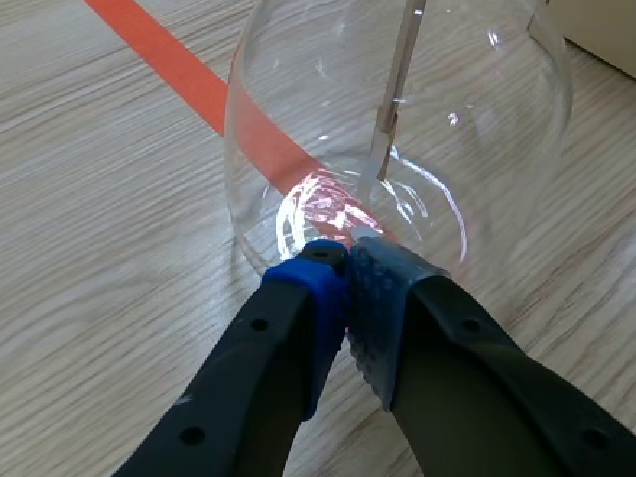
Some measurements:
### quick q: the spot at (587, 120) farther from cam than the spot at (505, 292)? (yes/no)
Yes

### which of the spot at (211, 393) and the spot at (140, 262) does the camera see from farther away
spot at (140, 262)

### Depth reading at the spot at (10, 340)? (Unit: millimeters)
172

